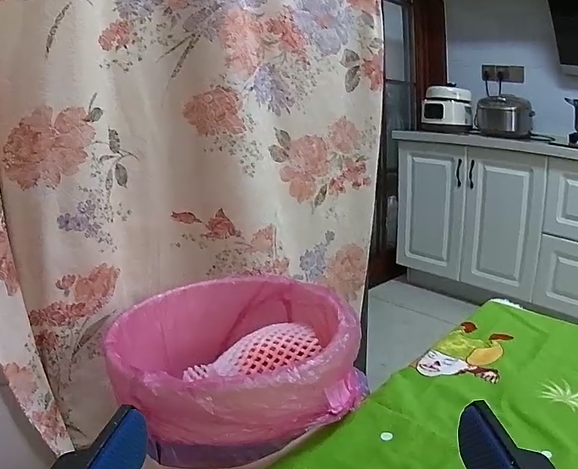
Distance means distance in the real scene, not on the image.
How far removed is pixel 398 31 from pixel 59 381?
2.43 metres

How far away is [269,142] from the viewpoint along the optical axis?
636 mm

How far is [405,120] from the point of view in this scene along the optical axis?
2.39m

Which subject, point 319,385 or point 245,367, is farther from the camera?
point 245,367

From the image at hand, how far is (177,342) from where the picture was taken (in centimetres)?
49.9

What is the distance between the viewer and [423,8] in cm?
221.5

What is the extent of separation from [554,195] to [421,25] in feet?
4.31

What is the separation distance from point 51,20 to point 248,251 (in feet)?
1.33

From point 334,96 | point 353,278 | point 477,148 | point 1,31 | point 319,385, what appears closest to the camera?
point 319,385

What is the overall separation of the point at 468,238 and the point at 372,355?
0.73 m

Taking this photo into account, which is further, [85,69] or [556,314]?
[556,314]

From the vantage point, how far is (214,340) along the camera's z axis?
52.6cm

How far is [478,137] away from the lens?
5.726ft

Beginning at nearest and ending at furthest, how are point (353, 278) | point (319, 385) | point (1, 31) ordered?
point (319, 385) → point (1, 31) → point (353, 278)

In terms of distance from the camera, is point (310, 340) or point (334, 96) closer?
point (310, 340)

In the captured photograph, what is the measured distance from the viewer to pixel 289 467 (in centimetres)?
31.1

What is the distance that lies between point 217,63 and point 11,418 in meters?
0.52

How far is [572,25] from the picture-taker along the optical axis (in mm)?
1545

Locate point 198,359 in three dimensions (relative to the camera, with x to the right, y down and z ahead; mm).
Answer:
(-114, 153, 519)

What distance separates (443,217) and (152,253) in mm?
1667

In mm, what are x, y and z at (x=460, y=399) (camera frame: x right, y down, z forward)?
(166, 156, 374)

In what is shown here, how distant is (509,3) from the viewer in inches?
75.80

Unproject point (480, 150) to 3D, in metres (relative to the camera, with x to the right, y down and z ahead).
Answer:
(0.825, -0.386, 1.747)
